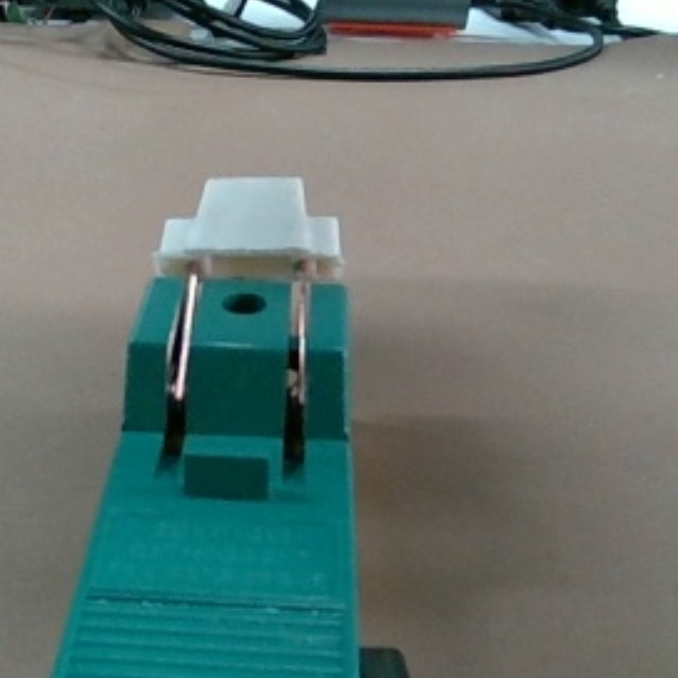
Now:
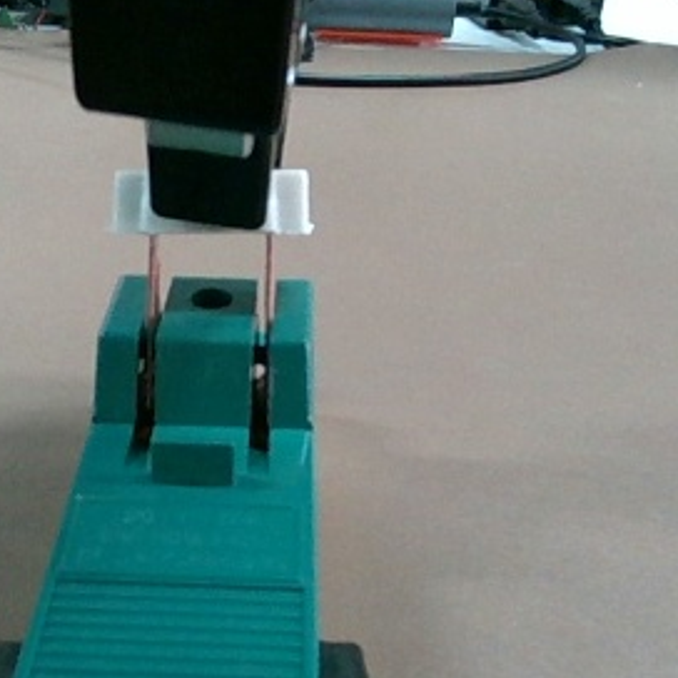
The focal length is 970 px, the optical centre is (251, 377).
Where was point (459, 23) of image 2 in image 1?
[474, 15]
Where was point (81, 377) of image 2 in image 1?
[104, 378]
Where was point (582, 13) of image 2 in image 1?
[598, 3]
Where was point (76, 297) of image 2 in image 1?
[93, 297]
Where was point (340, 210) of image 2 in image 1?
[360, 205]
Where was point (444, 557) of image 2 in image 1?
[480, 565]
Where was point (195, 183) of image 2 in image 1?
moved
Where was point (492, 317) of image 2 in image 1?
[519, 315]
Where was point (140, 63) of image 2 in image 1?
moved
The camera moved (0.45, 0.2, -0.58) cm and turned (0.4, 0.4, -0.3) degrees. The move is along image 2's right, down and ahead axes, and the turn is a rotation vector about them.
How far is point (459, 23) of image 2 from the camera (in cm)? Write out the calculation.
Same point in image 1: (474, 15)
Lens distortion: small
Without the rotation = (474, 15) rotated by (-0.4, -0.4, 0.3) degrees = (468, 24)
Disparity in x = 468 - 459 = 9 px, too small to triangulate
Depth ~ 64.9 cm
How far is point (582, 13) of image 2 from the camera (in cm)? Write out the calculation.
Same point in image 1: (598, 3)
Lens distortion: small
Without the rotation = (598, 3) rotated by (-0.4, -0.4, 0.3) degrees = (591, 13)
Disparity in x = 591 - 582 = 9 px, too small to triangulate
Depth ~ 65.1 cm
